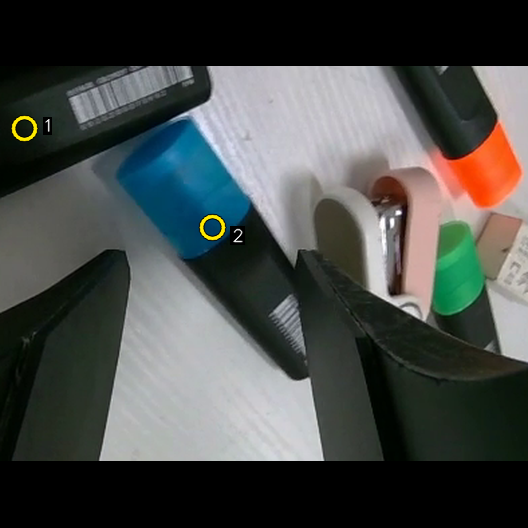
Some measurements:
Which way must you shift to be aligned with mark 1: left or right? Left
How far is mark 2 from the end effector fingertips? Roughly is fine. Approximately 1 cm
